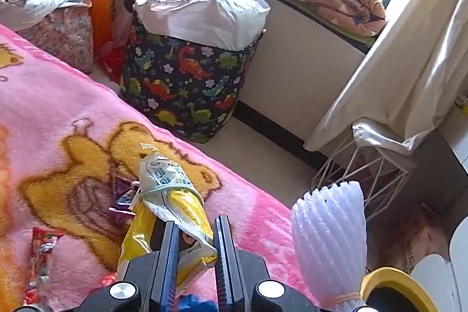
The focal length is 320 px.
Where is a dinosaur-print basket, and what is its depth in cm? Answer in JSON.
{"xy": [186, 84], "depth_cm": 116.3}
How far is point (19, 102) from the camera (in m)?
0.366
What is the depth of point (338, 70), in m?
1.296
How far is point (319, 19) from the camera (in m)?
1.246
